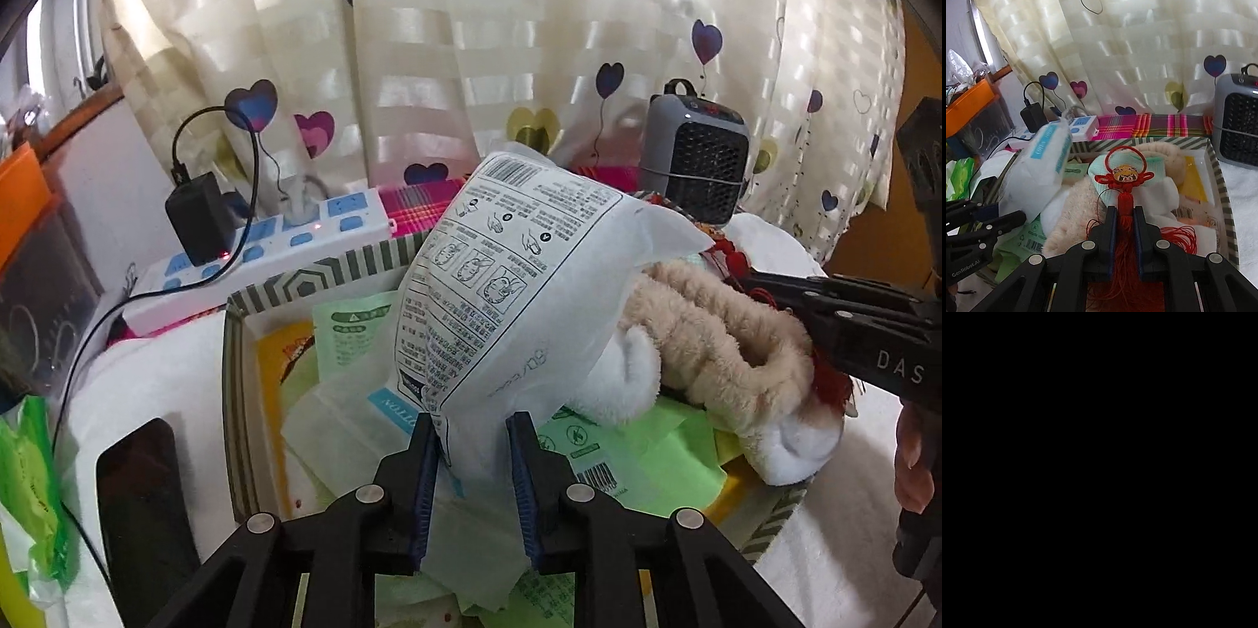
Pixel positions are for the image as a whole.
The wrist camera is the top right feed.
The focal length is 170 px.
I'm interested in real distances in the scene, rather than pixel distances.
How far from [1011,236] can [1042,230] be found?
4.7 cm

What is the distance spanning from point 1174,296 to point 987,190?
13.97 inches

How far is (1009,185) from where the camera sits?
148 millimetres

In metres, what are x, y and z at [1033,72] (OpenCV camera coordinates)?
(-0.161, -0.192, 0.341)

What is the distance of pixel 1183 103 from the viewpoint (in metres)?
0.31

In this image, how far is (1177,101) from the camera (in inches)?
12.56

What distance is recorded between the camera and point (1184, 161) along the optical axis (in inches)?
6.82

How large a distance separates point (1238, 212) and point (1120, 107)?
314mm

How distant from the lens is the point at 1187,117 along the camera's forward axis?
0.32 m

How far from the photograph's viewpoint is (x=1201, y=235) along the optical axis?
0.325 ft

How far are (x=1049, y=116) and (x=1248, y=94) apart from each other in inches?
18.04

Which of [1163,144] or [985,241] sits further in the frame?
[1163,144]

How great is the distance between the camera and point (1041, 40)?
0.30 meters

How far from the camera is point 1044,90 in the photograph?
14.48 inches

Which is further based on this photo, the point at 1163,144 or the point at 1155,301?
the point at 1163,144

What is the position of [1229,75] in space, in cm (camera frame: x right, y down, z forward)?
(15.1, -10.4, 14.9)

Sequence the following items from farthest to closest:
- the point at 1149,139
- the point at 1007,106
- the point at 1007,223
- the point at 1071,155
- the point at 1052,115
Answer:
the point at 1007,106
the point at 1052,115
the point at 1071,155
the point at 1149,139
the point at 1007,223
